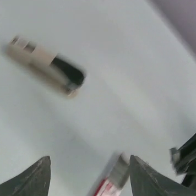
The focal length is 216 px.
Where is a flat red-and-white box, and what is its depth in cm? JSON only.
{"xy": [106, 190], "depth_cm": 39.6}
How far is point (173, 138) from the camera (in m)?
0.551
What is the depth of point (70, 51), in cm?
47.0
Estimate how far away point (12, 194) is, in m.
0.083
